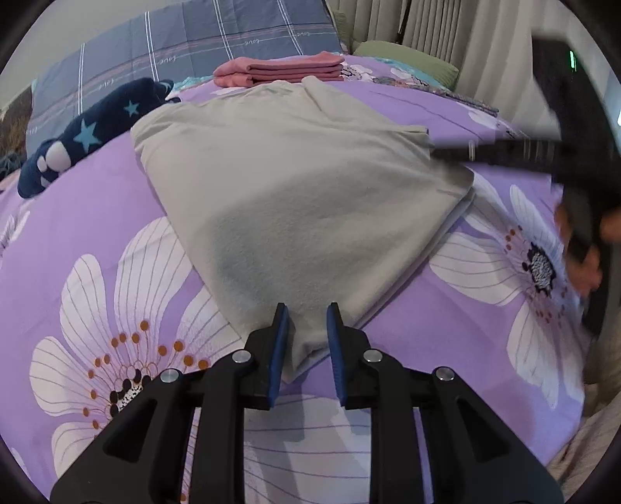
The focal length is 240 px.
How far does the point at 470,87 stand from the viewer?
744 millimetres

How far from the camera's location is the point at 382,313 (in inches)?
4.92

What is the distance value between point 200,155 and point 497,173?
32.7cm

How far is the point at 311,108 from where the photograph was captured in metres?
0.231

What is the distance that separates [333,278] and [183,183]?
12.5 cm

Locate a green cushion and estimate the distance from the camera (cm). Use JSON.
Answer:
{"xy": [407, 57], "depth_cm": 75.1}

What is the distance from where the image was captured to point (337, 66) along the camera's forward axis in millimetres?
345

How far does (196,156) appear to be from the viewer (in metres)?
0.169

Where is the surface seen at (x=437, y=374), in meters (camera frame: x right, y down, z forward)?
(0.046, 0.043, 0.067)

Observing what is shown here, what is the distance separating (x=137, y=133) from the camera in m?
0.186

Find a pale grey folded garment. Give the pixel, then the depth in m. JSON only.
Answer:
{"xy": [290, 186], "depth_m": 0.154}

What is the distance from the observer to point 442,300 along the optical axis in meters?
0.128

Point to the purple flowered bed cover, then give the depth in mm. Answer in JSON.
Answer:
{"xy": [485, 341], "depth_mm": 109}

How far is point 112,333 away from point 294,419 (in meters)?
0.112

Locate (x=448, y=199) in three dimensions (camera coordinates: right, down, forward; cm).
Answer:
(11.6, -4.3, 16.9)

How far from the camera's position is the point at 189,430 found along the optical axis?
0.059m

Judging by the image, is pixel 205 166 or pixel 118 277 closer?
pixel 118 277

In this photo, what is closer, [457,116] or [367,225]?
[367,225]

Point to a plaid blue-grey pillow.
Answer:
(194, 39)

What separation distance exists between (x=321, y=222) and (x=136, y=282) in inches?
4.83

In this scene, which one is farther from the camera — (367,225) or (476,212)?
(476,212)
